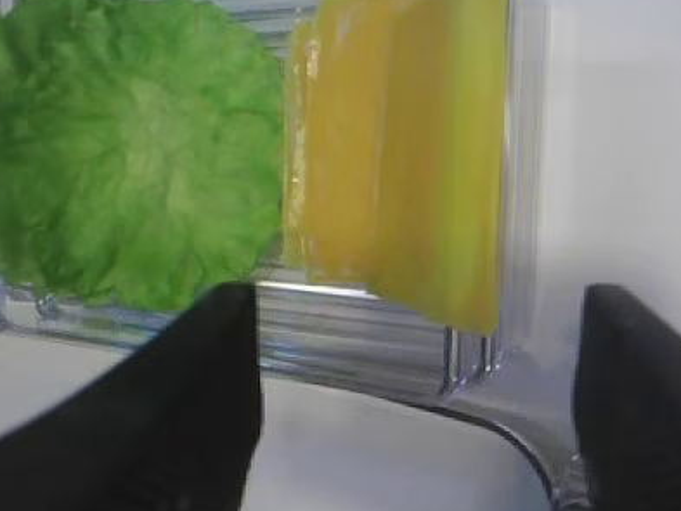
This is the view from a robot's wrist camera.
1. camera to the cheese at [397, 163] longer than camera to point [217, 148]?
No
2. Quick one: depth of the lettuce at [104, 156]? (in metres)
0.334 metres
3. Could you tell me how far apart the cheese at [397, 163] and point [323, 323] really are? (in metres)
0.081 metres
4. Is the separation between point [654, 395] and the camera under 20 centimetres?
Yes
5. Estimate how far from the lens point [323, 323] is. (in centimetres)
31.4 centimetres
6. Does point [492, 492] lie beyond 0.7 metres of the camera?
No
